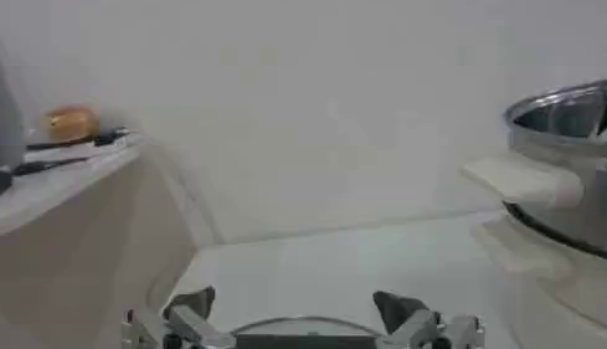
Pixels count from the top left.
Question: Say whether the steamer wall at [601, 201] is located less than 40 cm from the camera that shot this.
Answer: Yes

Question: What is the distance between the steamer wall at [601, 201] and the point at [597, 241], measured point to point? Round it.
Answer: About 3 cm

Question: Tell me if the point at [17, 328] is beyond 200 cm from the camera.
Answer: No

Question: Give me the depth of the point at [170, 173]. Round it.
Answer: About 72 cm

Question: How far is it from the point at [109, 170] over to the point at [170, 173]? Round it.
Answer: About 14 cm

